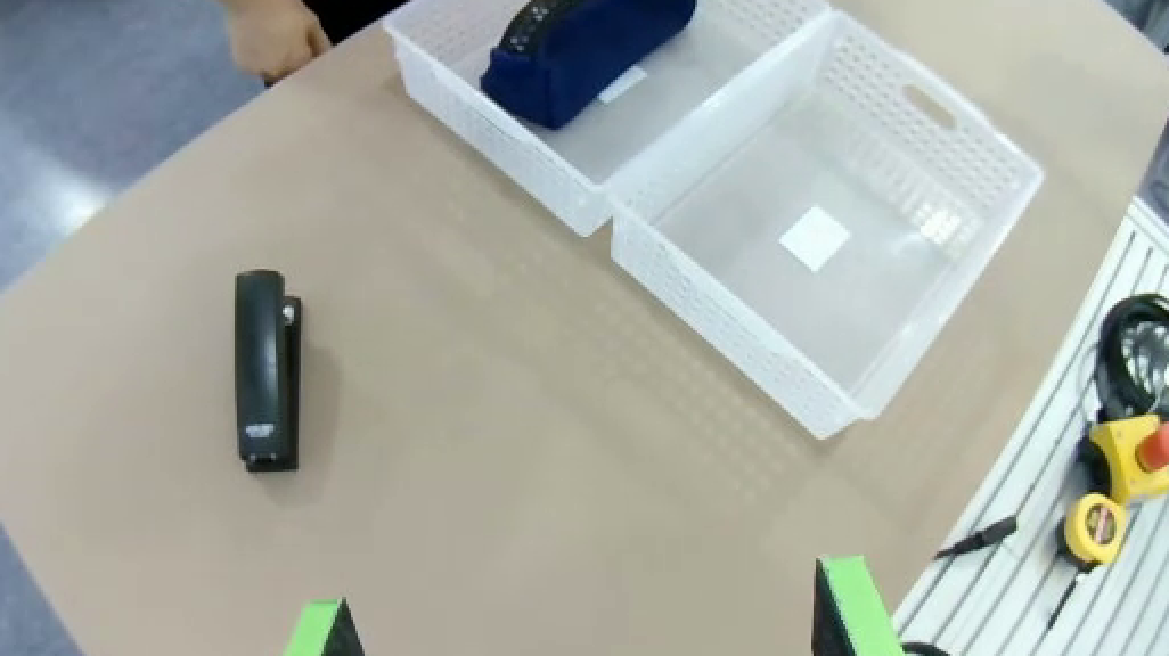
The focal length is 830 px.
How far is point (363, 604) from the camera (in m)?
0.466
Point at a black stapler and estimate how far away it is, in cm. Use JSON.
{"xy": [270, 317], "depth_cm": 47.9}
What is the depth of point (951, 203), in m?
0.609
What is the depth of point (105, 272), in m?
0.545
